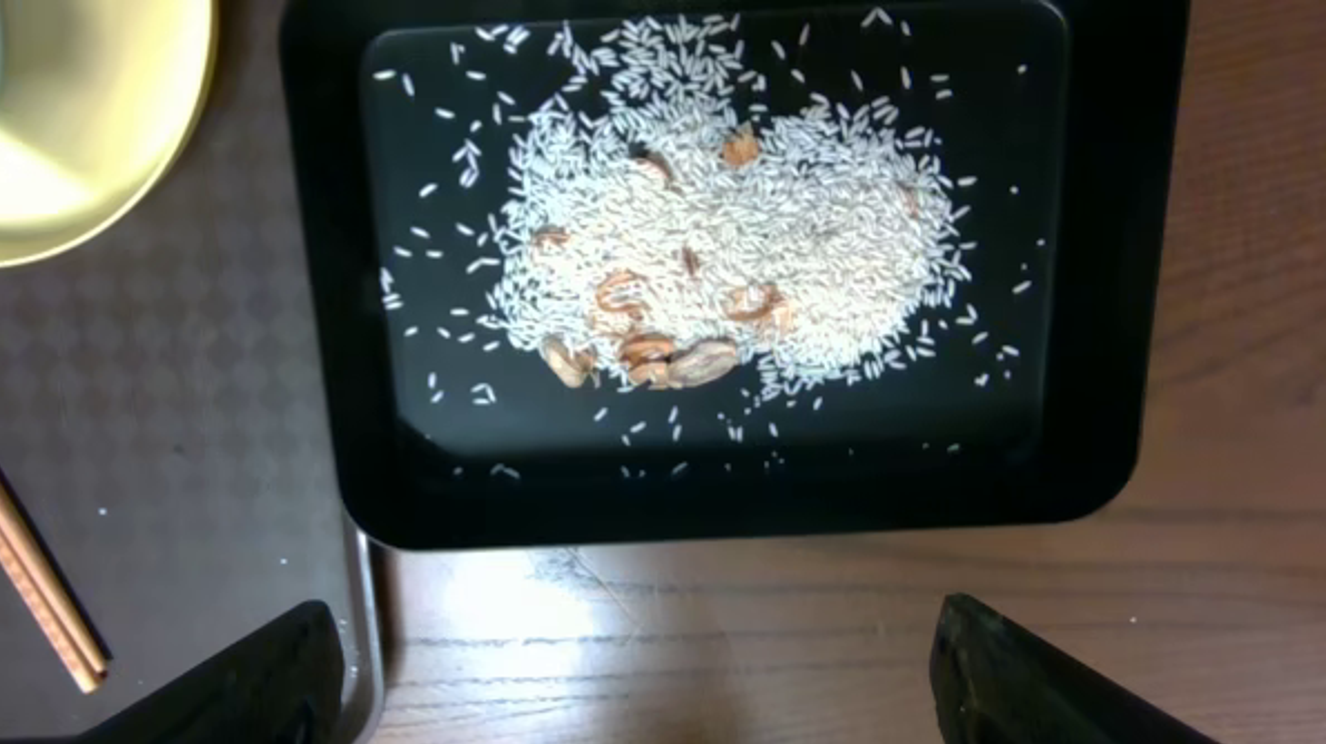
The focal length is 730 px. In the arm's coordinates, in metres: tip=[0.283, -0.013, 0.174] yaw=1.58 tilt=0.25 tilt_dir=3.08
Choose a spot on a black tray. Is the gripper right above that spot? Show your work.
Black tray: at (923, 453)
Spot straight below the gripper: (615, 402)
Error right in the picture ≈ 0.121 m
Error up in the picture ≈ -0.020 m
Picture right, in the arm's axes = (cos(yaw), sin(yaw)) = (cos(1.58), sin(1.58)) = (-0.009, 1.000)
Picture up, in the arm's axes = (-sin(yaw), cos(yaw)) = (-1.000, -0.009)
Move = error right × picture right + error up × picture up = 0.121 × (-0.009, 1.000) + (-0.020) × (-1.000, -0.009) = (0.019, 0.121) m
New position = tip + move = (0.283, -0.013) + (0.019, 0.121) = (0.302, 0.108) m
Distance to move = √(0.019² + 0.121²) = 0.122 m
Lined up (within 0.02 m)? 0.122 ≥ 0.02, so no
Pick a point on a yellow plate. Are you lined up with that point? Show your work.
Yellow plate: at (105, 79)
Spot straight below the gripper: (615, 402)
Error right in the picture ≈ -0.178 m
Error up in the picture ≈ 0.115 m
Picture right, in the arm's axes = (cos(yaw), sin(yaw)) = (cos(1.58), sin(1.58)) = (-0.009, 1.000)
Picture up, in the arm's axes = (-sin(yaw), cos(yaw)) = (-1.000, -0.009)
Move = error right × picture right + error up × picture up = -0.178 × (-0.009, 1.000) + 0.115 × (-1.000, -0.009) = (-0.113, -0.179) m
New position = tip + move = (0.283, -0.013) + (-0.113, -0.179) = (0.170, -0.192) m
Distance to move = √((-0.113)² + (-0.179)²) = 0.212 m
Lined up (within 0.02 m)? 0.212 ≥ 0.02, so no
